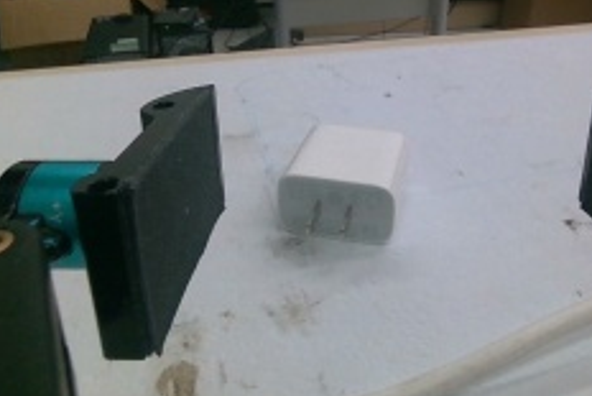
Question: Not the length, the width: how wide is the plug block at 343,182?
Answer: 4 cm

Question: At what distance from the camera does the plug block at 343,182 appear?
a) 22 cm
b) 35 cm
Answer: a)

